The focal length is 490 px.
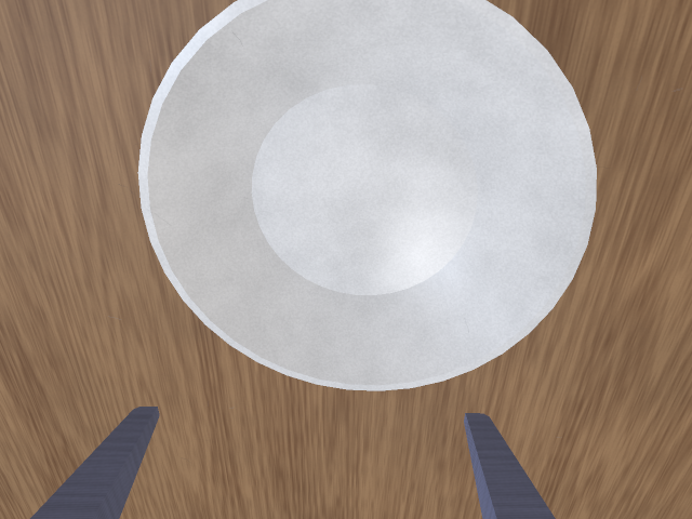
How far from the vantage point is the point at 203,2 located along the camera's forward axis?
14.9cm

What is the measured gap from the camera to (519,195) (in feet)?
0.516

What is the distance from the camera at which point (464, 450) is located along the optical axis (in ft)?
0.770

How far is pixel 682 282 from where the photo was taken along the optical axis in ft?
0.589

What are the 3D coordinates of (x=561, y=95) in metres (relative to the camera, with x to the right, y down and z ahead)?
(0.057, -0.043, 0.130)

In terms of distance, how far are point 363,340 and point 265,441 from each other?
94 millimetres

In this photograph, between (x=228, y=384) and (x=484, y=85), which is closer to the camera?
(x=484, y=85)

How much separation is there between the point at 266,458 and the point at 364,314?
0.112 m

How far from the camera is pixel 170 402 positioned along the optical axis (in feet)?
0.782

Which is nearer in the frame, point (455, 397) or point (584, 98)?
point (584, 98)

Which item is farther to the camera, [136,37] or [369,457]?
[369,457]

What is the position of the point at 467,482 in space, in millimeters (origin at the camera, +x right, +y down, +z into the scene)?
(61, 112, 246)

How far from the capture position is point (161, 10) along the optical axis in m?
0.151

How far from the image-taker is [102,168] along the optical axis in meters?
0.180

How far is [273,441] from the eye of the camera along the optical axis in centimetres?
24.5

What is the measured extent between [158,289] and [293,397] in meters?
0.078

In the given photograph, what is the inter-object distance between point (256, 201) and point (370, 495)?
0.567 feet

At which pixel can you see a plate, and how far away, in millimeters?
[368,186], 169 millimeters
